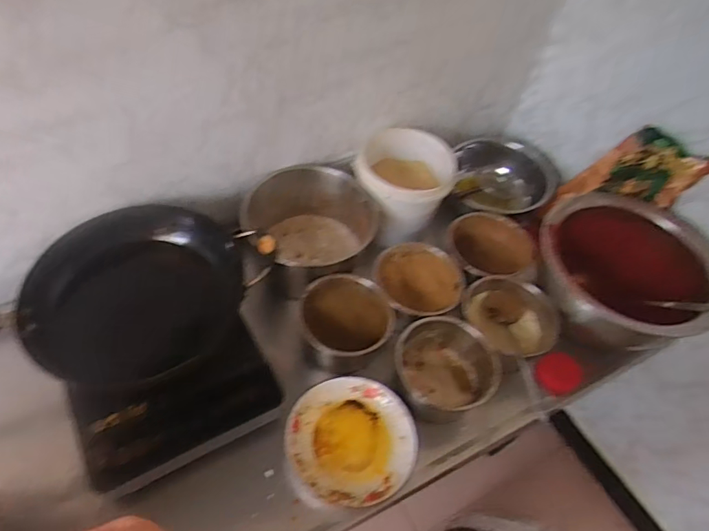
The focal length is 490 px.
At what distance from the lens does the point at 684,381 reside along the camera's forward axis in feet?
3.670

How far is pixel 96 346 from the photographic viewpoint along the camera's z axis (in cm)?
70.2

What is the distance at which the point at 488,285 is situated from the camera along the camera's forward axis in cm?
89.5

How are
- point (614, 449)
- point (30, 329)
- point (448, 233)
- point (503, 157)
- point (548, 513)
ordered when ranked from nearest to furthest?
point (30, 329)
point (448, 233)
point (503, 157)
point (614, 449)
point (548, 513)

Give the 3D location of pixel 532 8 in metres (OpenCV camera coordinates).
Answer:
(0.340, -0.497, 0.980)

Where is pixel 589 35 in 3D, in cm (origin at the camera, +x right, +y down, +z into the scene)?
(45.0, -44.3, 98.8)

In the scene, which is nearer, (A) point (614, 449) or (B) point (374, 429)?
(B) point (374, 429)

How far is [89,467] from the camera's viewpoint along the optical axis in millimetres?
634

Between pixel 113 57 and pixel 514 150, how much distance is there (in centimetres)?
80.7

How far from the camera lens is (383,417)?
772mm

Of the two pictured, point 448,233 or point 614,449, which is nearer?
point 448,233

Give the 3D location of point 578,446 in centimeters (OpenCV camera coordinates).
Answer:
(62.5, 51.0, 144.4)

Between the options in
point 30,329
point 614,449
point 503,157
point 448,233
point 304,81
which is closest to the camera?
point 30,329

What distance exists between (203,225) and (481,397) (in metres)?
0.522

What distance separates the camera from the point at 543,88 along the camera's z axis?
3.636 ft

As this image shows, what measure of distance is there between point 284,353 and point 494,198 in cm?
59.5

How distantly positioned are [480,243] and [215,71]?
61.6 centimetres

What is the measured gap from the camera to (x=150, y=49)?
622 millimetres

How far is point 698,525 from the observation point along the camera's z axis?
118.1cm

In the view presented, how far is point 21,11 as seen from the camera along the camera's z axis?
529 millimetres

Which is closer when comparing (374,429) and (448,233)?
(374,429)

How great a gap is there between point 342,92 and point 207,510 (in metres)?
0.703

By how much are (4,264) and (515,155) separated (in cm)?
100.1
